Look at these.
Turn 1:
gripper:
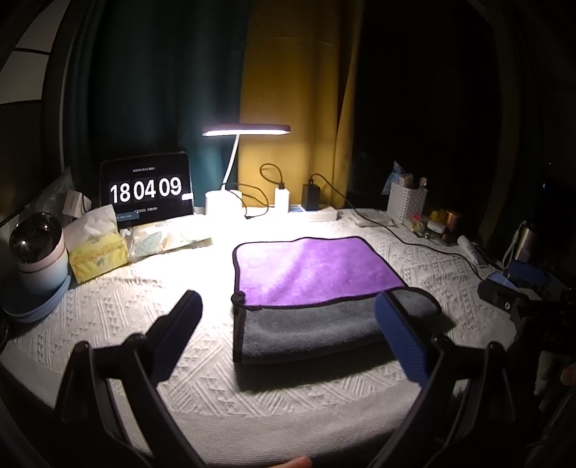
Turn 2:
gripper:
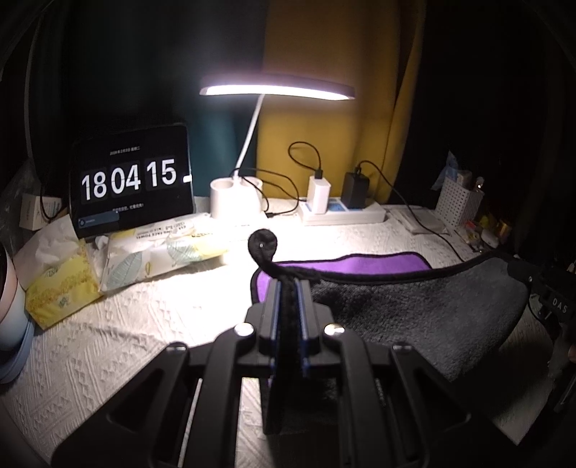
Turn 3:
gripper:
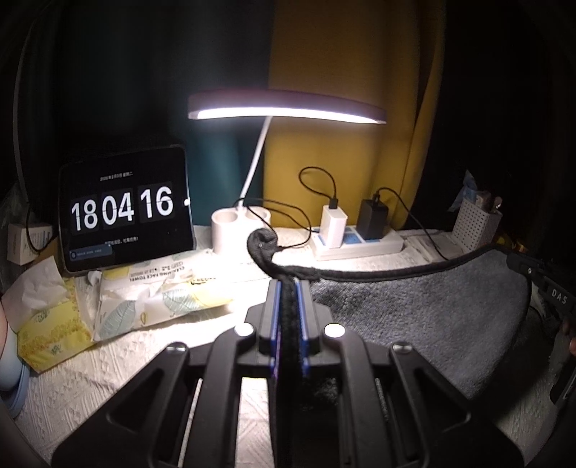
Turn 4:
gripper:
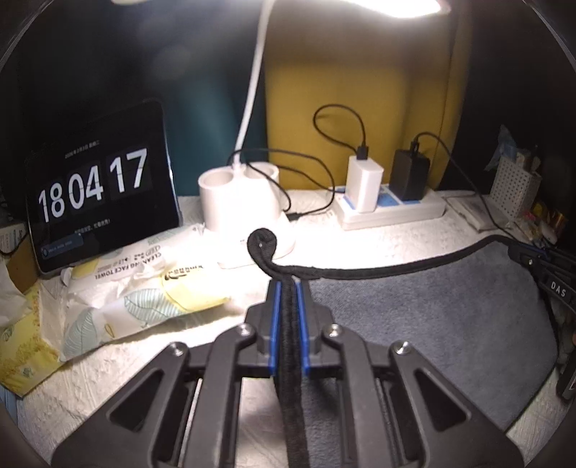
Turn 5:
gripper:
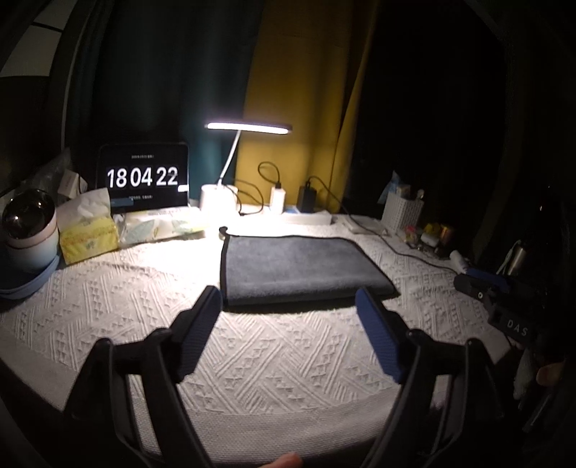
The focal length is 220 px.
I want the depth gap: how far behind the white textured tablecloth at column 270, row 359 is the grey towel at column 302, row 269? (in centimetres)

Around 16.5 cm

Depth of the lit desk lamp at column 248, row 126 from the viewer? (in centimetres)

Around 33.6 cm

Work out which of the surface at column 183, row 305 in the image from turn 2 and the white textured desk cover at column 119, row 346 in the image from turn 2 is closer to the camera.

The white textured desk cover at column 119, row 346 in the image from turn 2

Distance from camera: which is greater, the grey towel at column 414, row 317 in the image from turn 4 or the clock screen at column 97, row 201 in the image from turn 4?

The clock screen

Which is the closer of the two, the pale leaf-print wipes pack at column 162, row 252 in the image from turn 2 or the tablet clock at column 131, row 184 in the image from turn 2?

The pale leaf-print wipes pack

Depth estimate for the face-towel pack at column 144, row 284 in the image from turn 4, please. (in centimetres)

Around 14.3 cm

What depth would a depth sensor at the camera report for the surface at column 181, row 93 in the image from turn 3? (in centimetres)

Around 26.6 cm

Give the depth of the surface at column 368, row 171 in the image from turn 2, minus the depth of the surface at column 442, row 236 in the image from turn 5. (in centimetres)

-12.9 cm

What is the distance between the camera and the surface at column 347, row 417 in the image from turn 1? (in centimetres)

Around 16.1 cm

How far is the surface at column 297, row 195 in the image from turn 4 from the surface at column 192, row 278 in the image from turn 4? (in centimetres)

Around 21.1 cm

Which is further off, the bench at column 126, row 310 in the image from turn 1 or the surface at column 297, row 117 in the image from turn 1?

The surface at column 297, row 117 in the image from turn 1

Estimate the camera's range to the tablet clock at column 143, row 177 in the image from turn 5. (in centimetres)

Around 44.8 cm

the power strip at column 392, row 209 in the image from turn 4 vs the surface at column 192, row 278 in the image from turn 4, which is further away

The power strip at column 392, row 209 in the image from turn 4

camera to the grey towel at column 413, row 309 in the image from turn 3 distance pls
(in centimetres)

Around 12.4 cm

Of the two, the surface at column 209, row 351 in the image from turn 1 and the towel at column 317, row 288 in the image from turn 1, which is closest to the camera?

The surface at column 209, row 351 in the image from turn 1

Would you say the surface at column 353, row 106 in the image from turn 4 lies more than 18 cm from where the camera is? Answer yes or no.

Yes

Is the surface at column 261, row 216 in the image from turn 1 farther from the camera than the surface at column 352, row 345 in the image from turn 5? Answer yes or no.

Yes

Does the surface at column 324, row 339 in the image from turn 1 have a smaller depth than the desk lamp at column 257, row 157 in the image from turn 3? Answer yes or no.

Yes

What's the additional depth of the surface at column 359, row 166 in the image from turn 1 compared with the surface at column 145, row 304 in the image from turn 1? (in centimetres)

Around 38.1 cm

